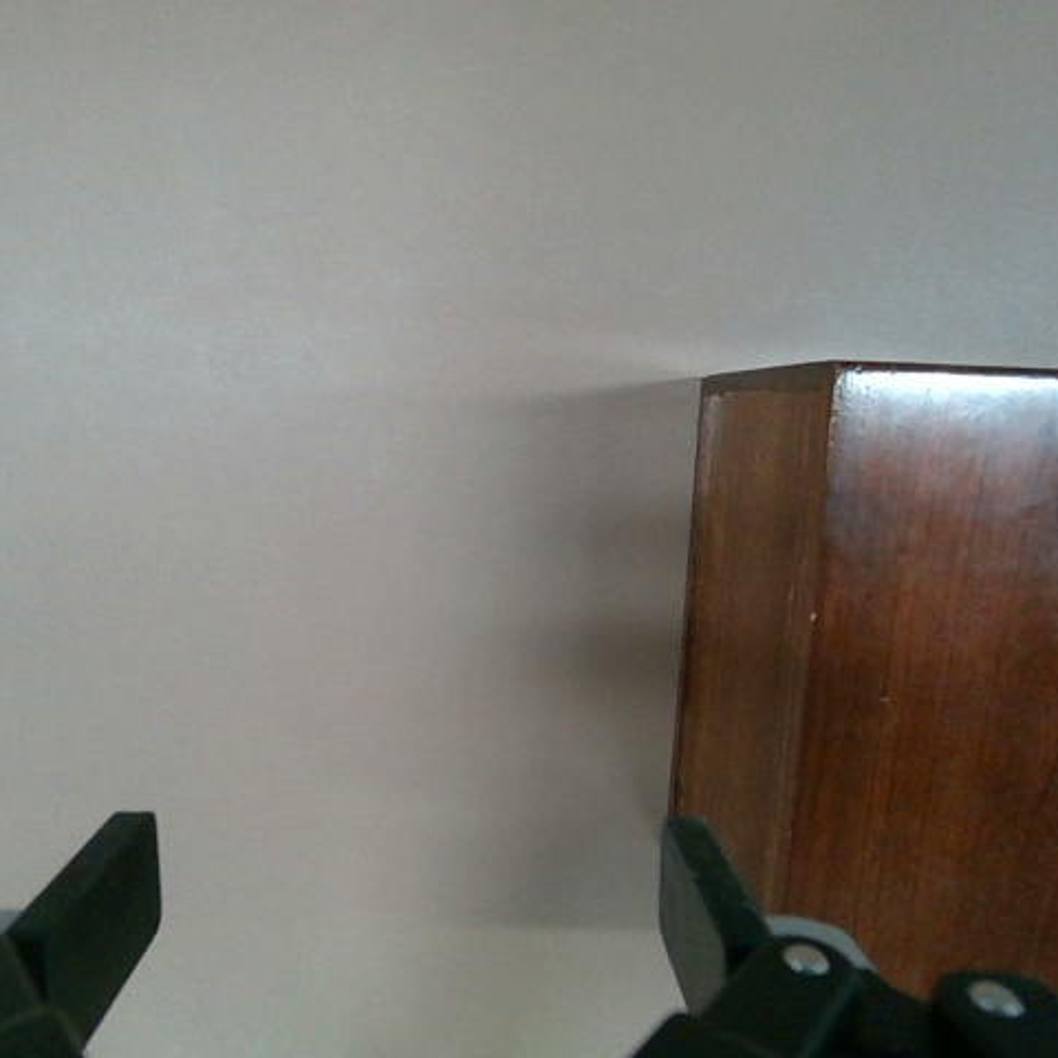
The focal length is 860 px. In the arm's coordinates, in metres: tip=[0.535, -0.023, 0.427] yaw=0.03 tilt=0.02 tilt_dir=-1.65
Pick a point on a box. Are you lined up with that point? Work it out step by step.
Box: pixel (922, 684)
Spot straight below the gripper: (450, 558)
Offset right in the image ≈ 0.219 m
Offset up in the image ≈ -0.035 m
Image right, in the arm's axes = (cos(yaw), sin(yaw)) = (cos(0.03), sin(0.03)) = (1.000, 0.030)
Image up, in the arm's axes = (-sin(yaw), cos(yaw)) = (-0.030, 1.000)
Move = offset right * image right + offset up * image up = 0.219 * (1.000, 0.030) + (-0.035) * (-0.030, 1.000) = (0.220, -0.028) m
Goal = tip + move = (0.535, -0.023) + (0.220, -0.028) = (0.755, -0.051) m
Length of the move = sqrt(0.220^2 + (-0.028)^2) = 0.222 m
Lined up (within 0.02 m)? 0.222 >= 0.02, so no
